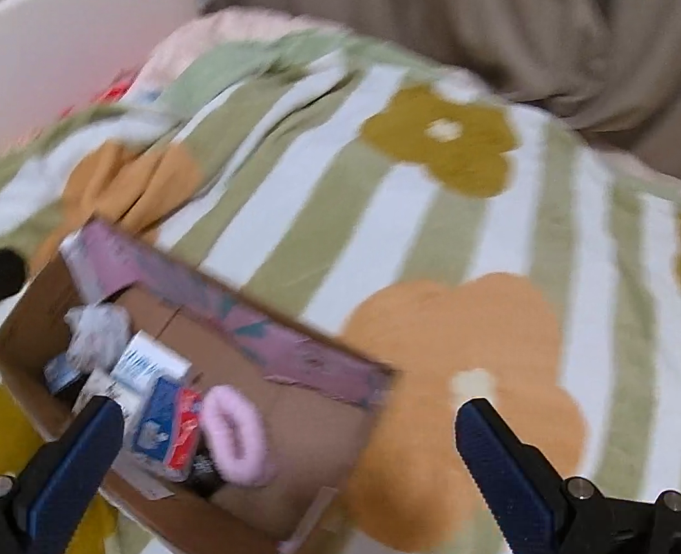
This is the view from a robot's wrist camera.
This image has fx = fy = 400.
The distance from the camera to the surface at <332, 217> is 0.463 m.
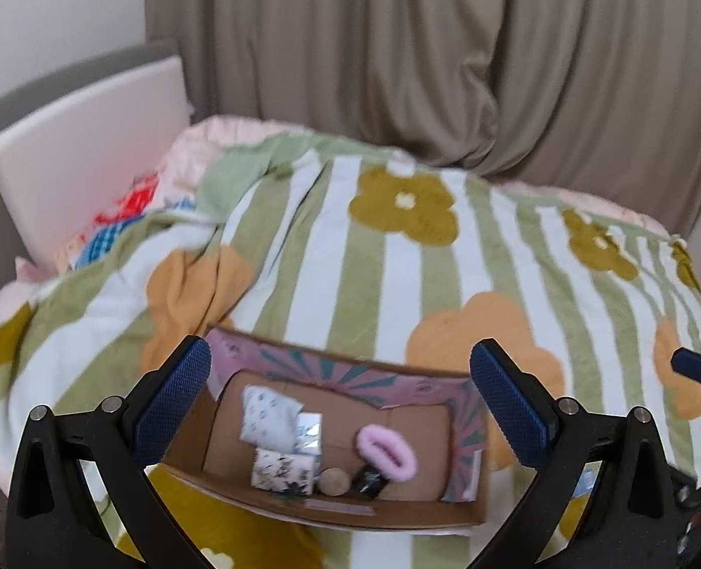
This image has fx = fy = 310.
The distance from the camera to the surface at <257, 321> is 0.452 m.
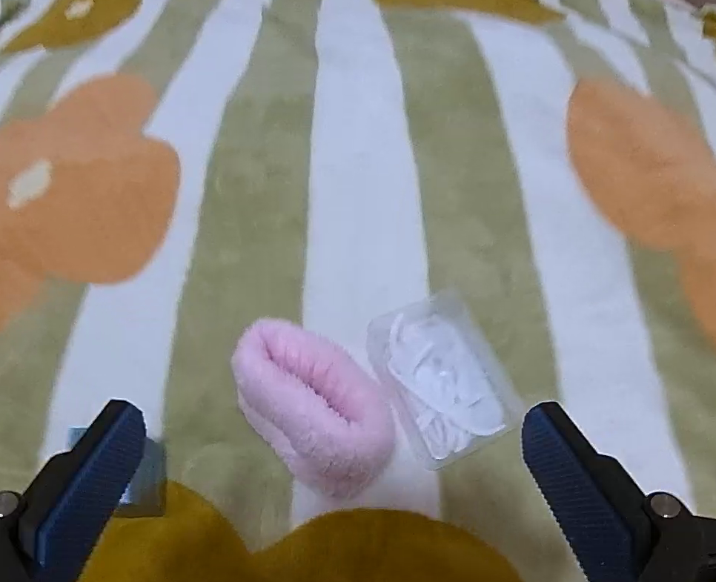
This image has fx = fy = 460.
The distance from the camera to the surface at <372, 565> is 0.164 m.
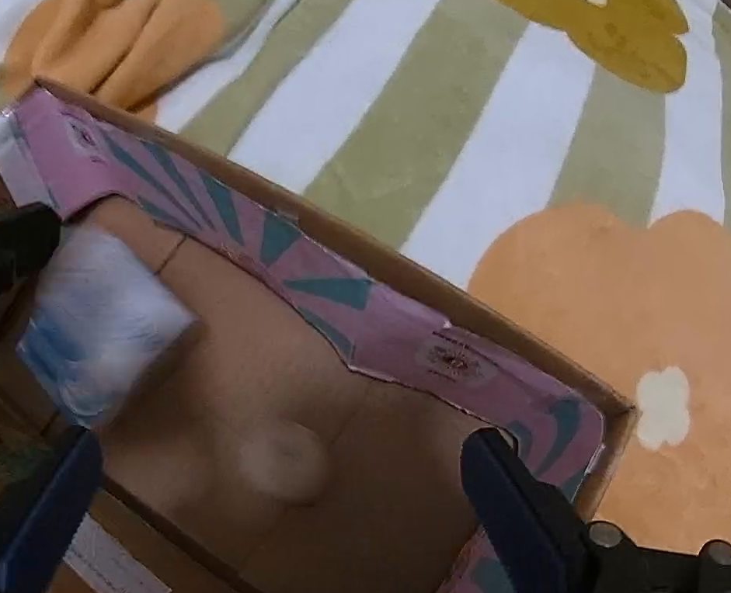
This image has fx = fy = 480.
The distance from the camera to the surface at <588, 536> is 0.070 m.
